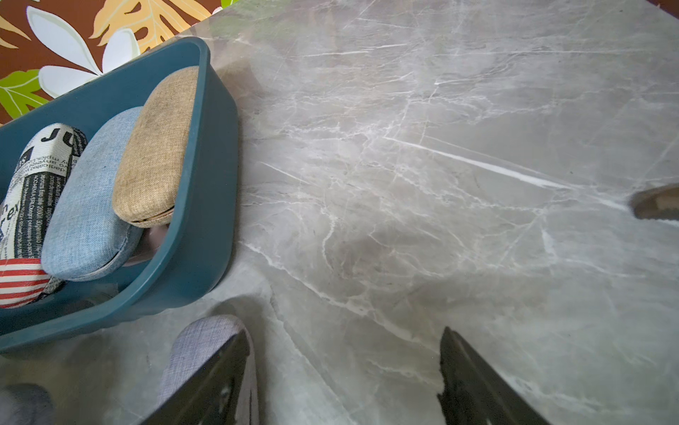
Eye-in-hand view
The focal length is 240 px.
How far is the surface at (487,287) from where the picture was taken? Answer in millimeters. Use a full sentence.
The camera is separated from the surface at (487,287) by 148 mm.
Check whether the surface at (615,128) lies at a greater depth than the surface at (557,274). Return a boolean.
true
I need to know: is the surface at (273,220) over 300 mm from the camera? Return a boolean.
false
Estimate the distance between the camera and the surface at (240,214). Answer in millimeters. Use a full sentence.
Looking through the camera, the surface at (240,214) is about 225 mm away.
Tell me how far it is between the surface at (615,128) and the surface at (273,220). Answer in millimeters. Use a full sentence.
The segment joining the surface at (615,128) and the surface at (273,220) has a length of 259 mm.
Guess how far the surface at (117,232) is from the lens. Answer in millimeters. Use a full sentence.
The picture puts the surface at (117,232) at a depth of 172 mm.
